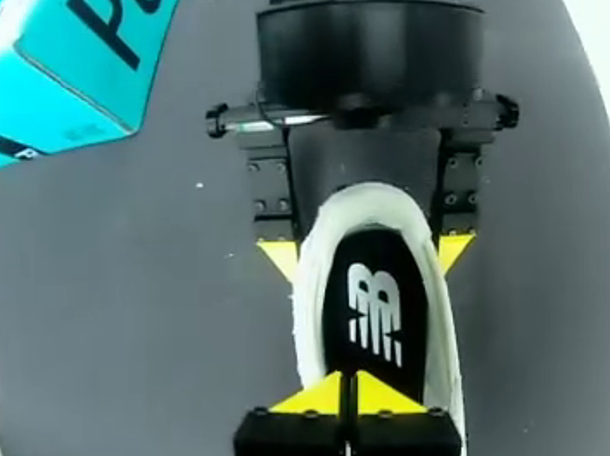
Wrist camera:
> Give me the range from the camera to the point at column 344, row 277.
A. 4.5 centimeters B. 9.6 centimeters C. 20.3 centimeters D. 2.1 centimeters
C
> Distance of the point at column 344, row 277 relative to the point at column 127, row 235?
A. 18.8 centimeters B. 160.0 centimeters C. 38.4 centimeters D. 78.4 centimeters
A
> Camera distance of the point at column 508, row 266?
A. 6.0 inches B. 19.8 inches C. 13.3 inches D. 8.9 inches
D
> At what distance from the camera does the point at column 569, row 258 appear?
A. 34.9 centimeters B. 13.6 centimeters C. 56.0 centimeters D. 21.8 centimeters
D
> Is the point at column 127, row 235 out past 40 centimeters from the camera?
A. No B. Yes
A
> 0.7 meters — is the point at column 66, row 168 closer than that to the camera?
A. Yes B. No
A
